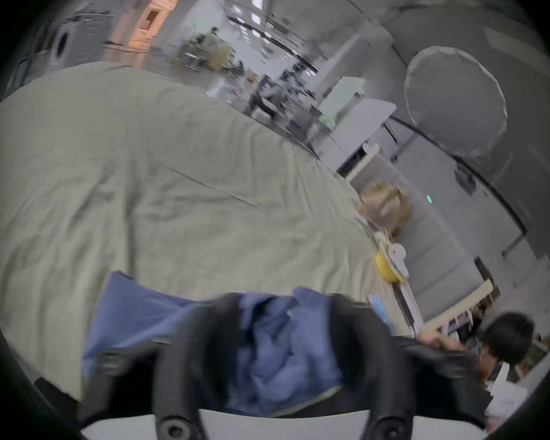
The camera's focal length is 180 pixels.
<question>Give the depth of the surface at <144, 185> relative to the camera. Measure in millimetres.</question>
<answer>246 millimetres</answer>
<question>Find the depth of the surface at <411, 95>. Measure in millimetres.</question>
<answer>822 millimetres</answer>
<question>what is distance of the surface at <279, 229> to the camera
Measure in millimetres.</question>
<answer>396 millimetres</answer>
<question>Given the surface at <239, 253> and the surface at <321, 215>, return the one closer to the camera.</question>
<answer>the surface at <239, 253></answer>
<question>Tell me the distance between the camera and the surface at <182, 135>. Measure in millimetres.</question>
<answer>412 millimetres</answer>
